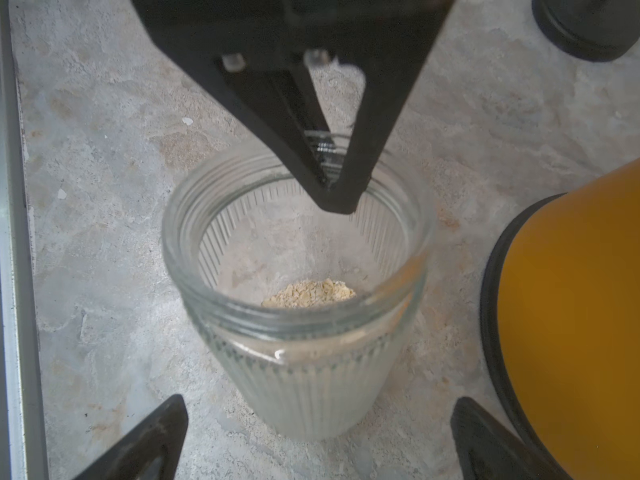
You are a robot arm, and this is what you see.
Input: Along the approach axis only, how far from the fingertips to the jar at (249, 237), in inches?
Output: about 5.4 inches
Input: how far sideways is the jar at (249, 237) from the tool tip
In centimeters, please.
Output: 5.8 centimeters to the left
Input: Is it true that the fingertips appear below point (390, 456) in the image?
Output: no
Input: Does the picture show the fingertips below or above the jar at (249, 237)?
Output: below
